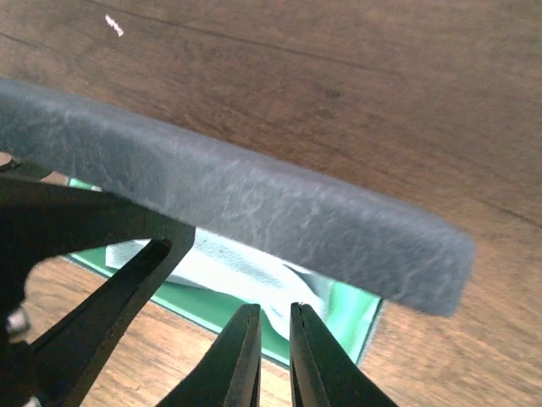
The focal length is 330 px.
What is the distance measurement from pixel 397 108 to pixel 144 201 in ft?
0.369

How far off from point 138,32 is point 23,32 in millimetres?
78

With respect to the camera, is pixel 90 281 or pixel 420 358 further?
pixel 90 281

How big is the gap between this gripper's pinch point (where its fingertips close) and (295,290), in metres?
0.049

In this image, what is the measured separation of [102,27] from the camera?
0.176m

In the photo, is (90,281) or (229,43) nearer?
(229,43)

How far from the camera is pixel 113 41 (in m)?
0.175

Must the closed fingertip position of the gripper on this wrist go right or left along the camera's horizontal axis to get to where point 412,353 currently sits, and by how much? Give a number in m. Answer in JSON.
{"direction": "right", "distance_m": 0.061}

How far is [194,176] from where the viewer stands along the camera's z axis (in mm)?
73

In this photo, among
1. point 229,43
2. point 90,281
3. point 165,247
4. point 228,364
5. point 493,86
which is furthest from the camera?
point 90,281

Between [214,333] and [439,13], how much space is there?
6.78 inches

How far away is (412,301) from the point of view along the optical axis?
0.065 metres

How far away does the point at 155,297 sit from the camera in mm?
157

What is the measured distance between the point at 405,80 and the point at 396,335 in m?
0.110

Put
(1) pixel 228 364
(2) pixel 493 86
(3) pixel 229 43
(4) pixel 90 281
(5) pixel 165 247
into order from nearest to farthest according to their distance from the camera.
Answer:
(1) pixel 228 364
(5) pixel 165 247
(2) pixel 493 86
(3) pixel 229 43
(4) pixel 90 281

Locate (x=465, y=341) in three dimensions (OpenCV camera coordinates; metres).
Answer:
(0.083, 0.058, 0.138)

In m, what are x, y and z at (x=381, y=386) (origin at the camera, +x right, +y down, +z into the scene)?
(0.051, 0.082, 0.148)

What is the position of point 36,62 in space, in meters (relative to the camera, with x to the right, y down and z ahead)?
(-0.134, -0.082, 0.189)

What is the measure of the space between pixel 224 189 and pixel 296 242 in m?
0.019

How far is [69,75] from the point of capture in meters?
0.183

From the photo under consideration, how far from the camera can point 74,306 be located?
190 millimetres

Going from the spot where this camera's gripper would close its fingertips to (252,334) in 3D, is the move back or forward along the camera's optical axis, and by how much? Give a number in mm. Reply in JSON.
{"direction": "back", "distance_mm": 18}

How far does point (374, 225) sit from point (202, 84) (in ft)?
0.423

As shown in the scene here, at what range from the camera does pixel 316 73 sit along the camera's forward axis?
14.9 cm

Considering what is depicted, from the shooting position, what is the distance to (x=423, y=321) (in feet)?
0.465

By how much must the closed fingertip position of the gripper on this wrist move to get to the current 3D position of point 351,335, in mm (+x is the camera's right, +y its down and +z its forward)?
(34, 22, 47)

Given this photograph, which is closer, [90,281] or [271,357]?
[271,357]
